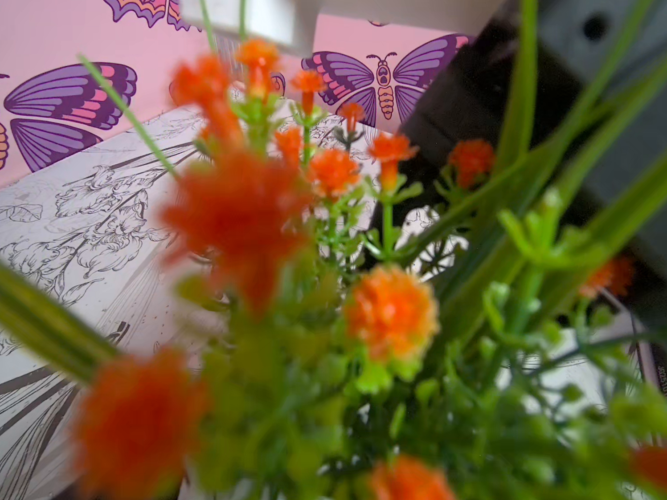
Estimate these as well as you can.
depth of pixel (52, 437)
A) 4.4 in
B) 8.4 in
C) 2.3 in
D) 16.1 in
B)
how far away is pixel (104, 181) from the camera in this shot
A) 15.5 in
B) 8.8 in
A)
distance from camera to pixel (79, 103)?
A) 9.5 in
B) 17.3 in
B)
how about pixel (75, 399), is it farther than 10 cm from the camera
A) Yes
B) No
A)
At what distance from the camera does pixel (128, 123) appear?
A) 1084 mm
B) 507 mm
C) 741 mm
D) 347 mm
B)
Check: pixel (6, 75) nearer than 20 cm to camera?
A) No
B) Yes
A)
